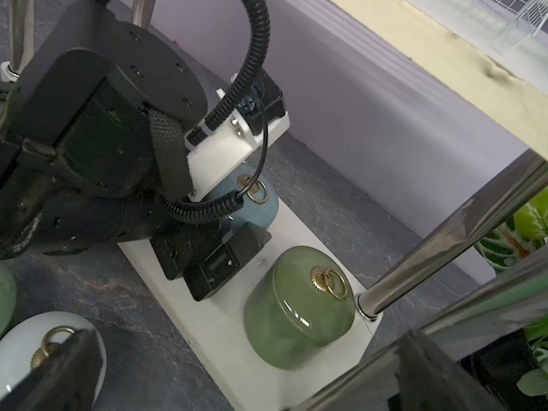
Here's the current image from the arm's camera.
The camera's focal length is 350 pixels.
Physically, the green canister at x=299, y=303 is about 0.101 m in length.
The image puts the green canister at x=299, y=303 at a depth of 0.275 m.
